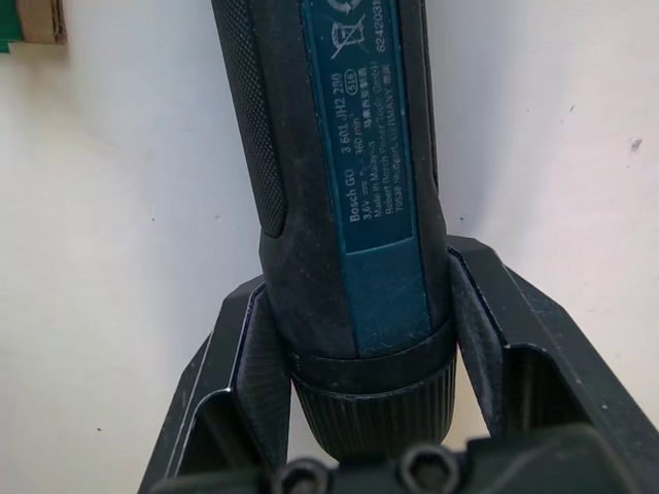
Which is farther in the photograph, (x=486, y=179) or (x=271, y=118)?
(x=486, y=179)

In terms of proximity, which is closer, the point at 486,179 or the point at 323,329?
the point at 323,329

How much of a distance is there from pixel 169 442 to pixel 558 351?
5.8 cm

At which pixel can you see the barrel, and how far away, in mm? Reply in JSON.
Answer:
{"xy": [341, 184], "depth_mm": 65}

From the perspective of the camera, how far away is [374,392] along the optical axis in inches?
3.03

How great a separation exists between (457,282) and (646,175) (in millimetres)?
62

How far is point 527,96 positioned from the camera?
0.090 metres

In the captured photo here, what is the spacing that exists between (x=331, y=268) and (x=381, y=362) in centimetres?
2.1

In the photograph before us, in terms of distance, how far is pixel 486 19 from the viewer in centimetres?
8.3

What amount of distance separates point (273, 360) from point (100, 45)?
7.5cm

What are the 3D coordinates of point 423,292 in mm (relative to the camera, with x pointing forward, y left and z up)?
(74, -17, -9)

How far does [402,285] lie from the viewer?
0.072 m

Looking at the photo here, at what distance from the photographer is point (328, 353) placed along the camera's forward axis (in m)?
0.076

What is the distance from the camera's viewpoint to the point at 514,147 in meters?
0.095

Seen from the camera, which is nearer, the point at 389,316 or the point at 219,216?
the point at 389,316

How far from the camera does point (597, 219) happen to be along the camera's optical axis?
102 millimetres

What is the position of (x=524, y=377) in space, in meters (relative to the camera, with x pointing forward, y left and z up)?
(0.062, -0.030, -0.020)

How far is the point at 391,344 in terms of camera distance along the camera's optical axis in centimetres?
7.4
